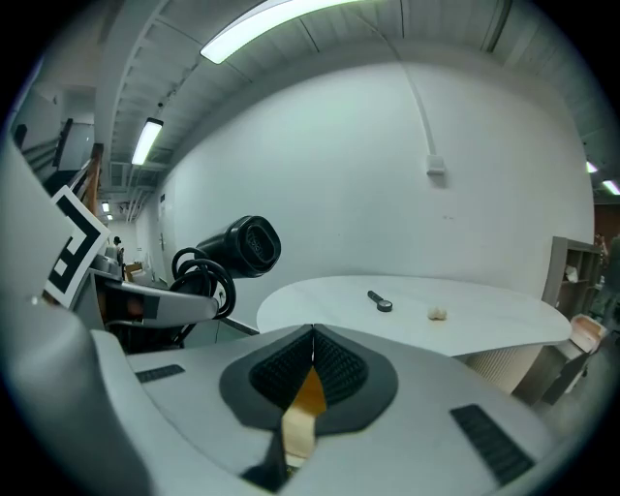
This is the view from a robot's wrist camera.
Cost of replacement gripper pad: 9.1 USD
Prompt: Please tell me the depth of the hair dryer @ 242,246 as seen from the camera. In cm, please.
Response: Somewhere near 14.6 centimeters.

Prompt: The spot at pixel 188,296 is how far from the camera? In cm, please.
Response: Roughly 10.9 centimeters.

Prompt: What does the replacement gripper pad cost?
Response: The replacement gripper pad costs 9.1 USD.

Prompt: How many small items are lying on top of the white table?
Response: There are two small items on the white table.

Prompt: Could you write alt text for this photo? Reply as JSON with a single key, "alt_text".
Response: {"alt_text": "Fisheye view over a gripper toward a white rounded table by a plain white wall, with a black cylindrical device and coiled cable to the left."}

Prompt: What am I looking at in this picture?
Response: It's a wide-angle indoor view from a gripper, showing a white rounded table with small items on it against a white wall, a black cylindrical device with a looped cable, and bright ceiling lights.

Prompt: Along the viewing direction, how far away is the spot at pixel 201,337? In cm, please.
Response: Looks like 122.2 centimeters.

